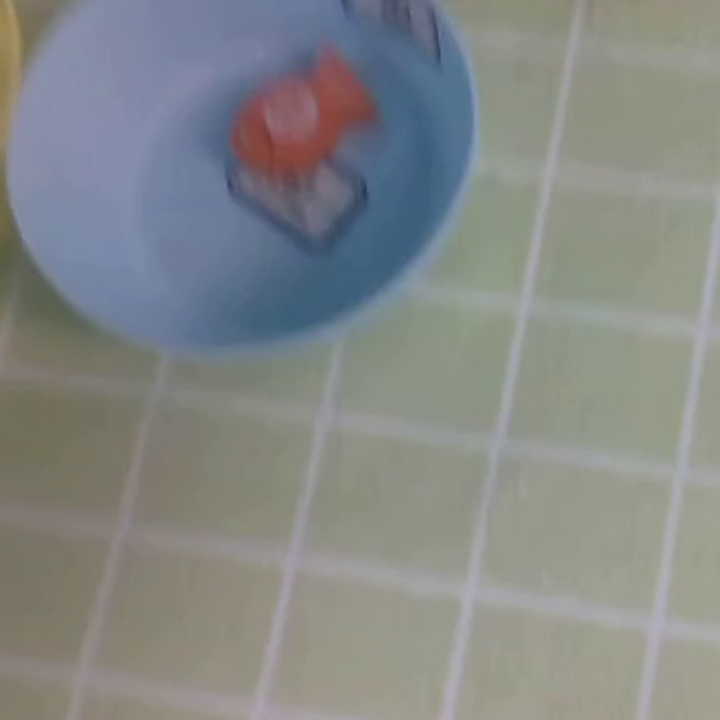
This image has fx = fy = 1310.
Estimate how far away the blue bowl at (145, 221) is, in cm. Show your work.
True span ≈ 12.7 cm
Edges: (6, 177), (474, 102)
Span in pixels = √((474 - 6)² + (177 - 102)²) = 474 px
Depth = focal length × true span / span in pixels = 1310 × 12.7 / 474 = 35.1 cm
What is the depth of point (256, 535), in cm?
35.3
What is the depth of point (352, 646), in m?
0.341
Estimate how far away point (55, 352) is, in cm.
37.1
